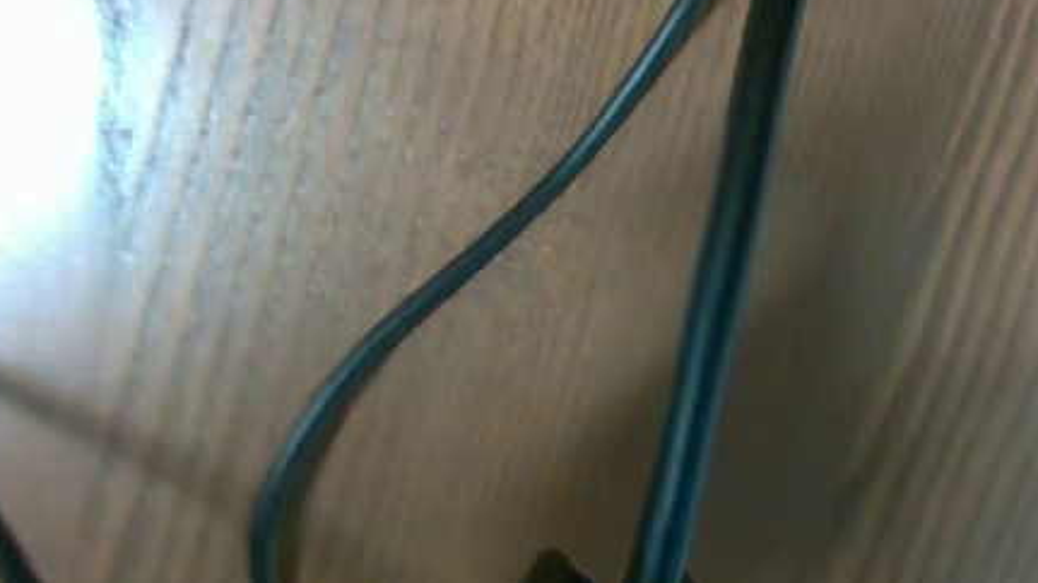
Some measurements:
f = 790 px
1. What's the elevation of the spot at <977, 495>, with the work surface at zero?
It's 0 in up.
